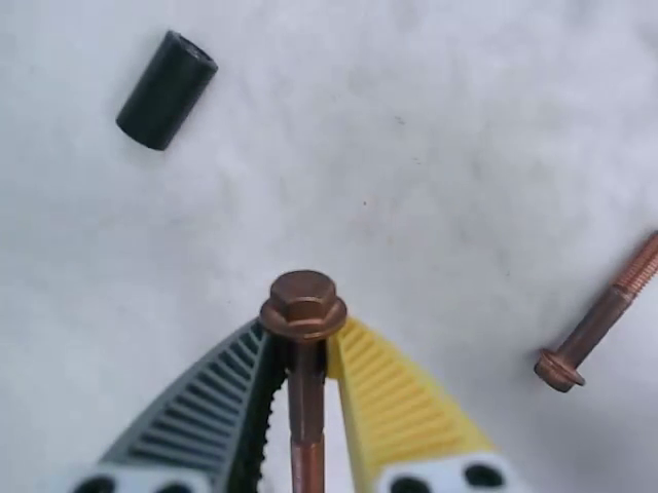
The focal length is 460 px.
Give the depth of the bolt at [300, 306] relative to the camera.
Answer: The camera is 11.5 cm from the bolt at [300, 306].
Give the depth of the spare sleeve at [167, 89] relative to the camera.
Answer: The camera is 16.6 cm from the spare sleeve at [167, 89].
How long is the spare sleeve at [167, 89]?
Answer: Around 4.1 cm long.
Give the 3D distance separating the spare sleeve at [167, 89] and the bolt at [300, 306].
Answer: Looks like 10.2 cm.
